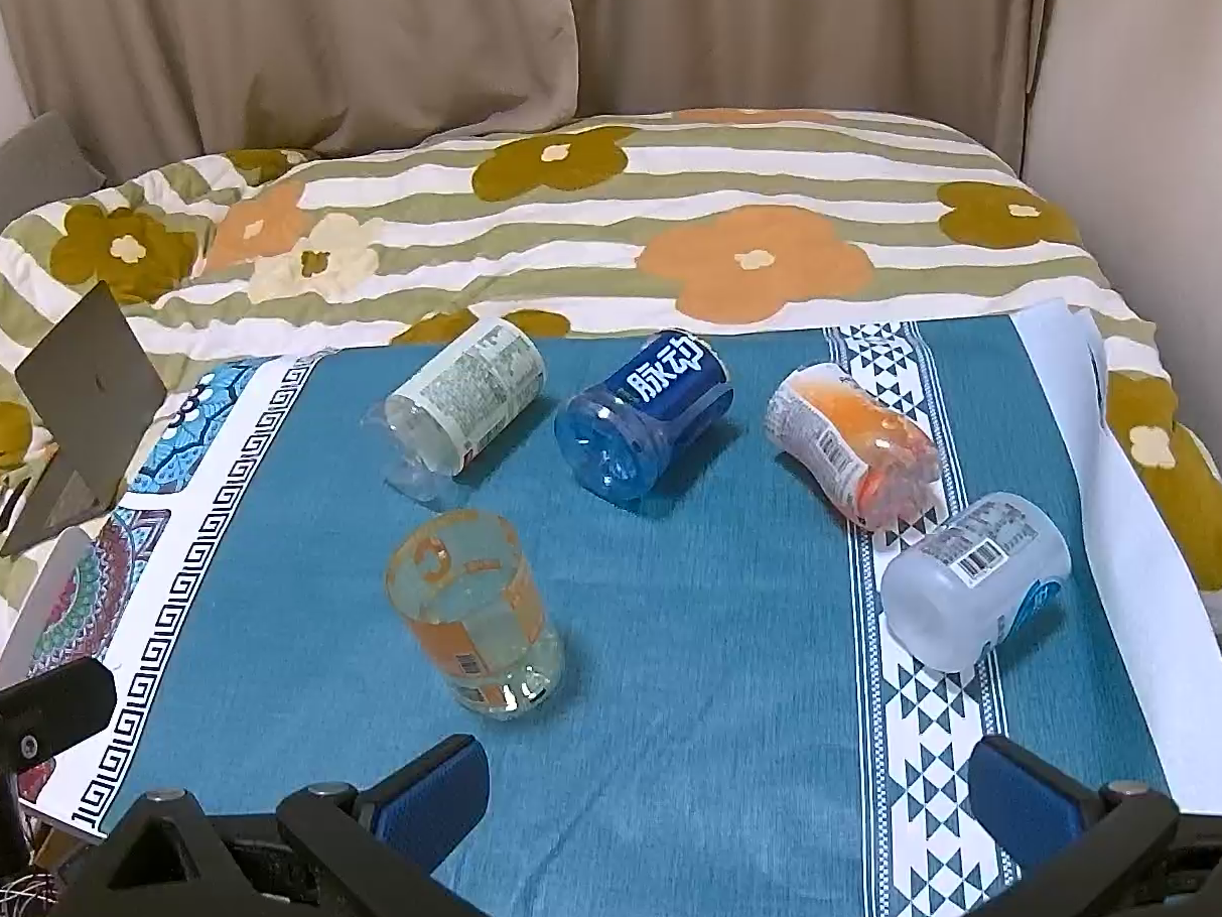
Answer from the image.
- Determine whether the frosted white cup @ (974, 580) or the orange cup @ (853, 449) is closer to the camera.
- The frosted white cup, I think.
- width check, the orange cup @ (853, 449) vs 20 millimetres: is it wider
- Yes.
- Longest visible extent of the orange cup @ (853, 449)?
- It's about 103 millimetres long.
